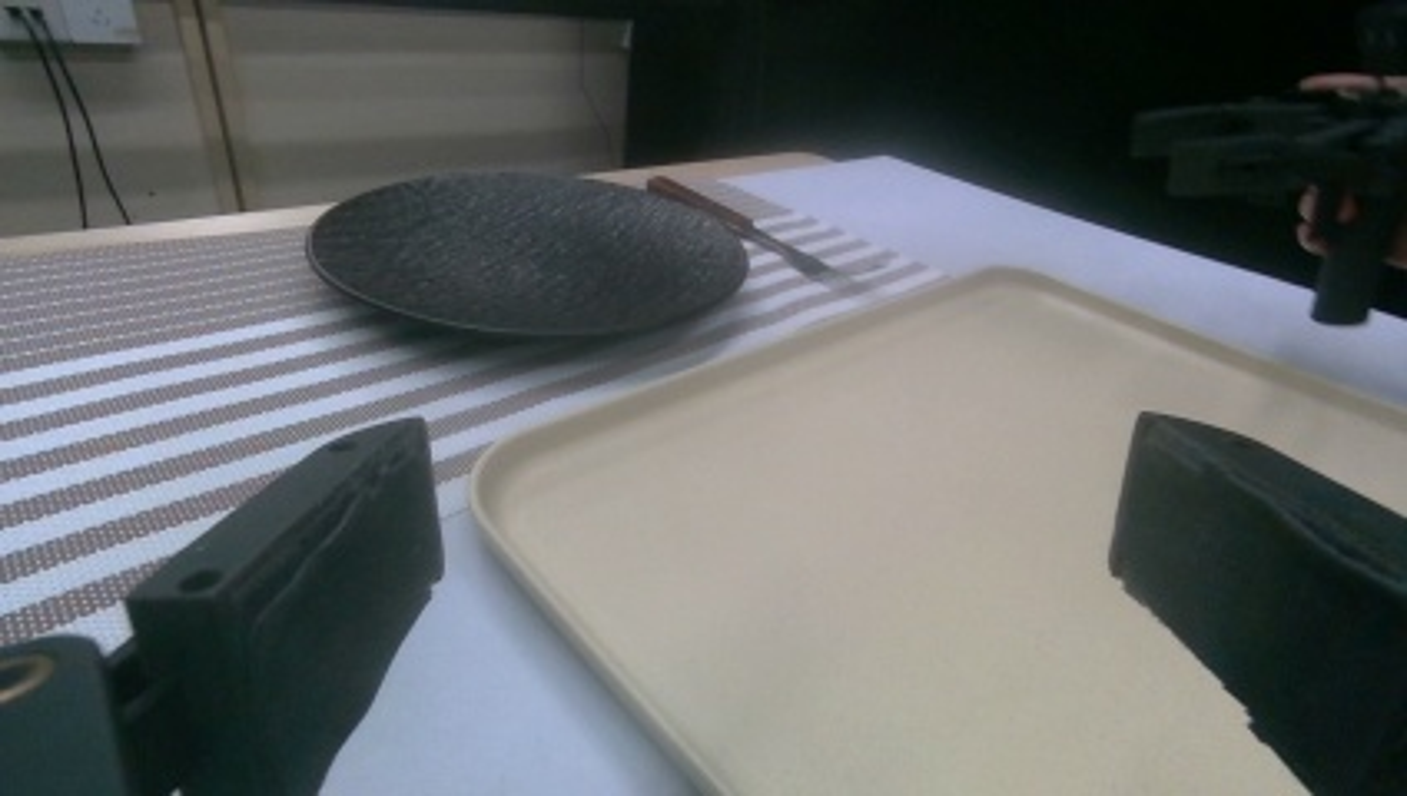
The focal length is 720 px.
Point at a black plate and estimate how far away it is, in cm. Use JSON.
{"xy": [535, 257], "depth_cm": 37.9}
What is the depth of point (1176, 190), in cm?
32.6
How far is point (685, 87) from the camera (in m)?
1.58
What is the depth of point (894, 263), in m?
0.46
